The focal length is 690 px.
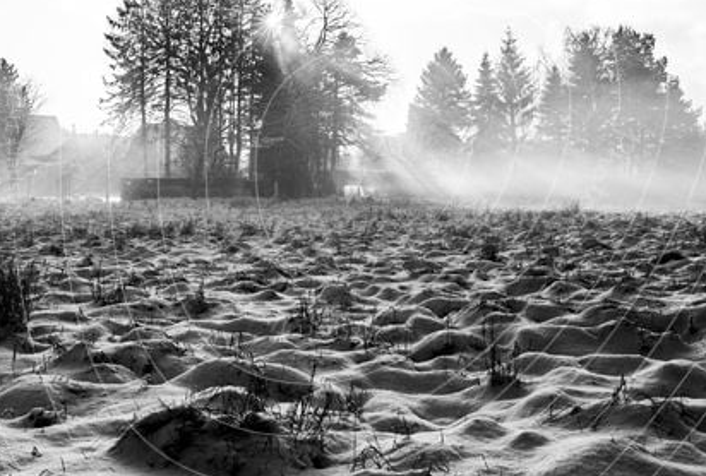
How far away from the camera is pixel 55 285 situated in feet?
21.8

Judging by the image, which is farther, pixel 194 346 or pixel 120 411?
pixel 194 346

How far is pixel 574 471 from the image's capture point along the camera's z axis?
8.43 ft

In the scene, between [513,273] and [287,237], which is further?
[287,237]

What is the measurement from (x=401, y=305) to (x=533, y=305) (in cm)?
106

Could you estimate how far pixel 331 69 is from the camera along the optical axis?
36939 millimetres

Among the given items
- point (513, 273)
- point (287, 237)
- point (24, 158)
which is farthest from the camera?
point (24, 158)

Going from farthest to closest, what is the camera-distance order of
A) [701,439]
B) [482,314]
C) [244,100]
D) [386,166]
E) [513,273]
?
[386,166]
[244,100]
[513,273]
[482,314]
[701,439]

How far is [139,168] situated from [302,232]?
1757 inches

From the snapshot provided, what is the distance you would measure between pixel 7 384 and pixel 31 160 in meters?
74.9

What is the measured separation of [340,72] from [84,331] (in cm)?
3355

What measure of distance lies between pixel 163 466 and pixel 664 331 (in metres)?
3.43

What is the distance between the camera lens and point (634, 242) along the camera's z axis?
9.63 metres

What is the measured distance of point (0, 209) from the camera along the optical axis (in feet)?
63.5

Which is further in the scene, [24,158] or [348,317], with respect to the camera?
[24,158]

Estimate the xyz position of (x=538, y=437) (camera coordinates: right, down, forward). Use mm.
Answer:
(797, 848, 2969)

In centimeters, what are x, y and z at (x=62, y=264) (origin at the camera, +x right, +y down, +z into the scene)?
(-334, 29, 799)

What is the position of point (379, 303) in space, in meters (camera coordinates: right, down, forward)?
(0.23, 0.55, 5.85)

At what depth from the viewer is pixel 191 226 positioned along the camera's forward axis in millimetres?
12889

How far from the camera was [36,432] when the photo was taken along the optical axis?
3.08 meters

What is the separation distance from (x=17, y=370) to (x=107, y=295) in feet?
6.83

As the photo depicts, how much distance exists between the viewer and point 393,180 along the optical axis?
5046 centimetres

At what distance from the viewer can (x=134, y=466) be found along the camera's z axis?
2.69m
